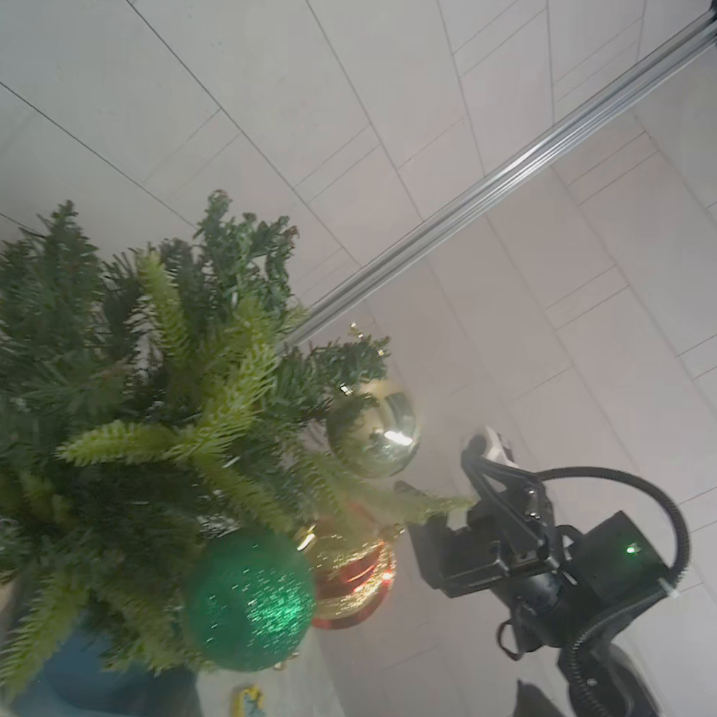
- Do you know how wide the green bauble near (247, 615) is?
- 0.050 m
